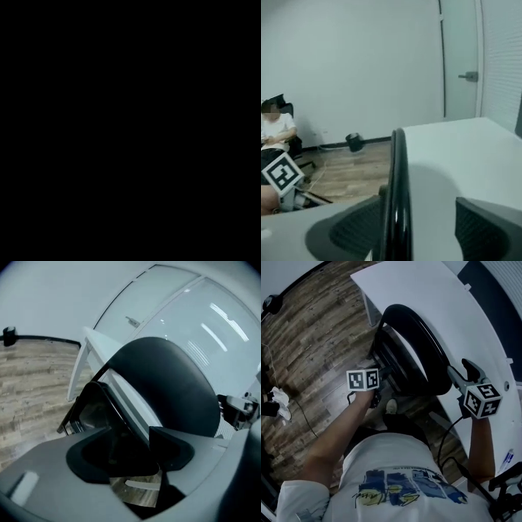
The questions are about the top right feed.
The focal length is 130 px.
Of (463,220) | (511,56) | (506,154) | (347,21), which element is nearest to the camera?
(463,220)

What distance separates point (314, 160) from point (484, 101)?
2.465 meters

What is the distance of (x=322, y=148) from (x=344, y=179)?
112.1 centimetres

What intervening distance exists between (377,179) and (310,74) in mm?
1896

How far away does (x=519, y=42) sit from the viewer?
35.7cm

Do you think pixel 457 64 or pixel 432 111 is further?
pixel 432 111

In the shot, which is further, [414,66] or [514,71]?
[414,66]

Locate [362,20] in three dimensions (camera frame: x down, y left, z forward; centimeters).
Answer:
(-152.1, 45.8, 156.1)

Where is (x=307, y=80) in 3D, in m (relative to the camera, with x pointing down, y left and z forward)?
(-0.800, 1.375, 1.969)

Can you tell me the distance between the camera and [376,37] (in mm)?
1643

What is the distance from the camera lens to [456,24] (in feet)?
3.099

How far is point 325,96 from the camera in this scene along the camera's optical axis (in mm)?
2048

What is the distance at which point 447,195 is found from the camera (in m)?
0.323

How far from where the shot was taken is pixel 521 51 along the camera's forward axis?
0.365 metres

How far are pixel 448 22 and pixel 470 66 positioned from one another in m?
0.713

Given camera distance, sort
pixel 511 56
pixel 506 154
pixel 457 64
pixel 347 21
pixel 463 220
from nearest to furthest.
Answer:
1. pixel 463 220
2. pixel 506 154
3. pixel 511 56
4. pixel 457 64
5. pixel 347 21

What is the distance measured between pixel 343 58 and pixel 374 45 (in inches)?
19.05

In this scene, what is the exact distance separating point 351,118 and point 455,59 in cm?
172.1

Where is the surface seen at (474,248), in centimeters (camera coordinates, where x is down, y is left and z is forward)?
(7.8, -5.0, 5.7)

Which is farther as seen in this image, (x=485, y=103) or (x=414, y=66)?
(x=414, y=66)

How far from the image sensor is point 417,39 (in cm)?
158.7

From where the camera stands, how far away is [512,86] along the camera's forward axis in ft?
1.542

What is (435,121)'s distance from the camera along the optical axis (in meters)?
2.031
